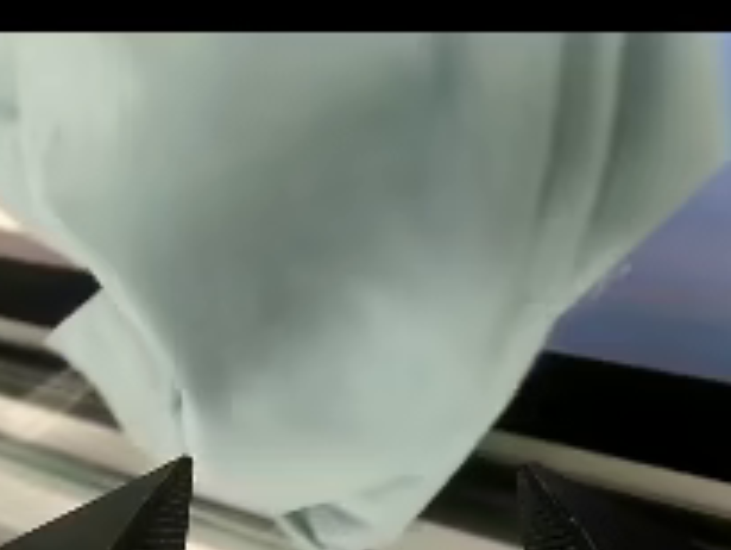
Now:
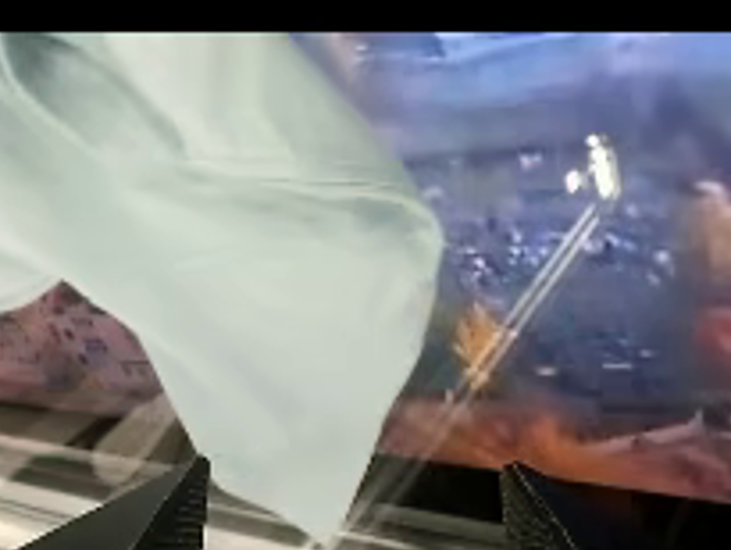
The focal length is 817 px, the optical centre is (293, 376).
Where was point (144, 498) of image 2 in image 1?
on the gripper
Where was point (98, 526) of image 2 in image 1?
on the gripper
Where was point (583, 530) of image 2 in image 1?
on the gripper
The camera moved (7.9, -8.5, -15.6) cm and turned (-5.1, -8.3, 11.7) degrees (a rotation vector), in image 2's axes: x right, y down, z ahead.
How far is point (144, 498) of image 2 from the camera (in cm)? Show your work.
Match in image 1: it moves with the camera, so can't triangulate
Depth ~ 15.2 cm
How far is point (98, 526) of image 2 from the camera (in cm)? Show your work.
Match in image 1: it moves with the camera, so can't triangulate
Depth ~ 13.6 cm
